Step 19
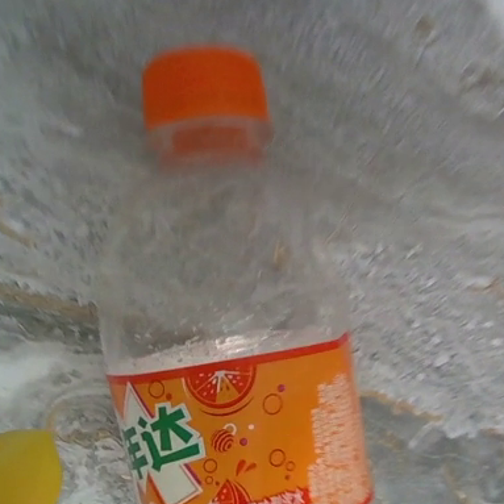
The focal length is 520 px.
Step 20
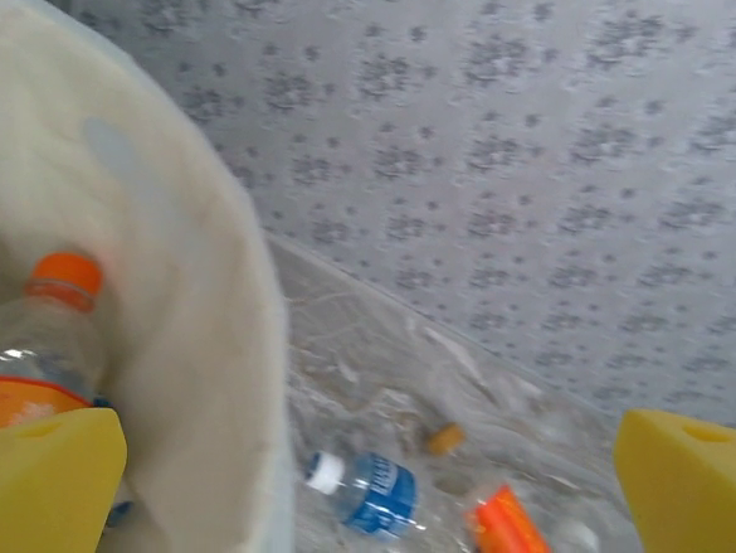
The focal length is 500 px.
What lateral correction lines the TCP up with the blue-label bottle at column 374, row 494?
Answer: 7 millimetres right
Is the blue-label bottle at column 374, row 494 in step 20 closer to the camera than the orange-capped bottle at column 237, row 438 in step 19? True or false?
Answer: false
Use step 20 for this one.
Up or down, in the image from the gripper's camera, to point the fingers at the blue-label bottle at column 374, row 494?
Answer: down
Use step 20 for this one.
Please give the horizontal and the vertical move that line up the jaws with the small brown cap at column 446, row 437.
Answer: 81 millimetres right, then 311 millimetres down
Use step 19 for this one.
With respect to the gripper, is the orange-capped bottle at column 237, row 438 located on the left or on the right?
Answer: left
